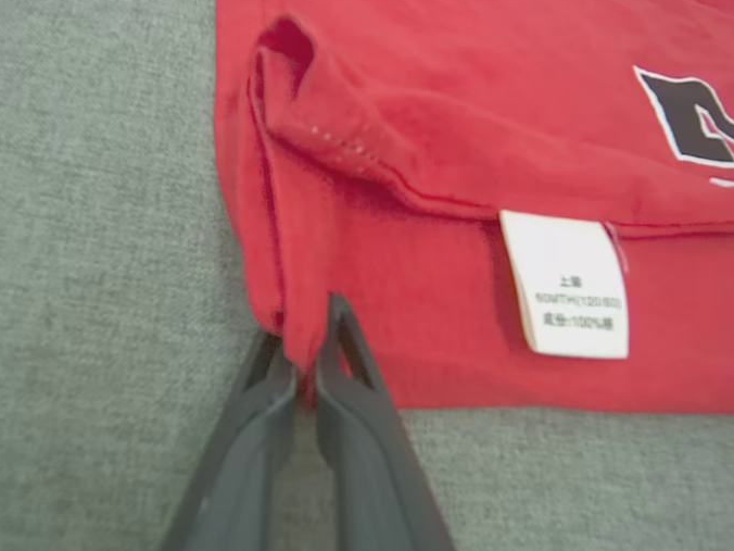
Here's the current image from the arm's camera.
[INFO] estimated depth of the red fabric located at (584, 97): 16.7 centimetres.
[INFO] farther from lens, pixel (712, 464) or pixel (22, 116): Pixel (712, 464).
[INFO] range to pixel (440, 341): 10.8 centimetres.
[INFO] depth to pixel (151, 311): 8.9 centimetres.
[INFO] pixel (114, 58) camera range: 10.8 centimetres.
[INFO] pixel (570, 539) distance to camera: 10.3 centimetres.
